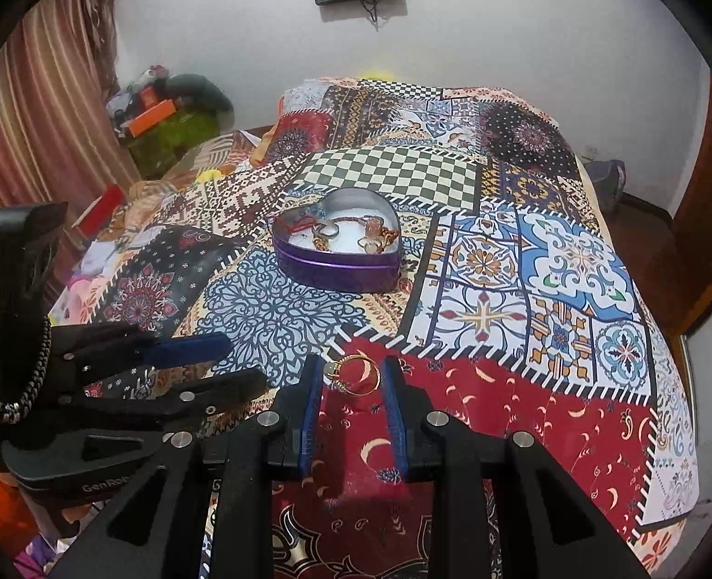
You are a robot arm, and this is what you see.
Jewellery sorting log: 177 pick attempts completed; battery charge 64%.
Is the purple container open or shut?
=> Open, with no lid on
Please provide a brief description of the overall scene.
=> A black and blue gripper holds a gold-coloured ring above a bed covered with a multicoloured patchwork-patterned spread. A purple container holding several pieces of jewellery rests on the bed. A pale wall, a striped curtain and a pile of assorted items are visible in the background.
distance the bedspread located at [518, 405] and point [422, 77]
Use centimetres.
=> Approximately 148.9 cm.
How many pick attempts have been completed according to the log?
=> The log records 177 completed pick attempts.
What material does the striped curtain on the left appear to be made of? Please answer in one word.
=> Fabric
